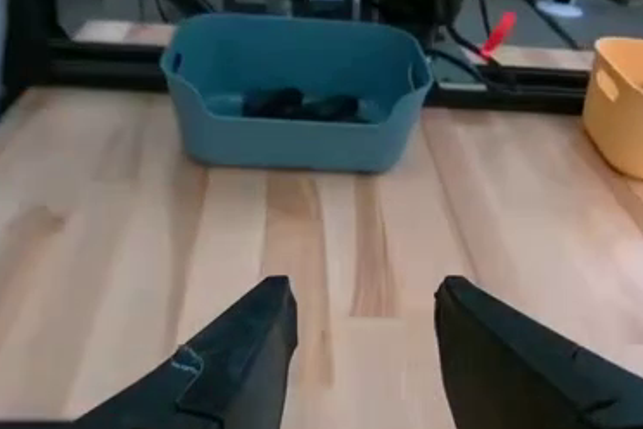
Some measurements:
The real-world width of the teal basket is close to 0.184 m.
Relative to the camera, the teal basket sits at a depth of 0.516 m.
